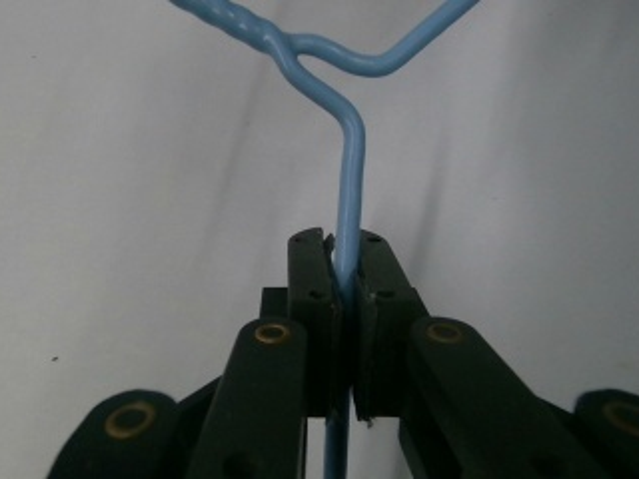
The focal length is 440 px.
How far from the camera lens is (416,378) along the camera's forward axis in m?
0.07

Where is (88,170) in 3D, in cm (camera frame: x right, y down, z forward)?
(-9.3, -2.8, 16.8)

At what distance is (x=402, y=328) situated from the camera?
0.256ft

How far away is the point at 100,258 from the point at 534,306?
14.5 centimetres

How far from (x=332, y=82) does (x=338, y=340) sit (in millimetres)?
101

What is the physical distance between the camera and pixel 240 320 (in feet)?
0.46

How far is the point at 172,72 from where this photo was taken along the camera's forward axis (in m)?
0.17

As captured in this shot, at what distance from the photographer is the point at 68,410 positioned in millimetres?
146

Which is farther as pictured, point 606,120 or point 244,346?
point 606,120

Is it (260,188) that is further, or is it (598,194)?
(260,188)

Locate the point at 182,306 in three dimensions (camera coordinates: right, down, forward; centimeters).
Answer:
(-4.7, 2.3, 14.5)

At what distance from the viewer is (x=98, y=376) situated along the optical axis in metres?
0.15

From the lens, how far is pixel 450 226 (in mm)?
130

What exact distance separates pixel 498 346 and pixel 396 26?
0.11 metres

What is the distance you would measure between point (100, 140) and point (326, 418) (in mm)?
146

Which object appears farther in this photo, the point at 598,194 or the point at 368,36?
the point at 368,36

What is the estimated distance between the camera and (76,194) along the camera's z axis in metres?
0.17

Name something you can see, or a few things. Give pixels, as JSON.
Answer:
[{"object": "hanger wire", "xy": [352, 158]}]
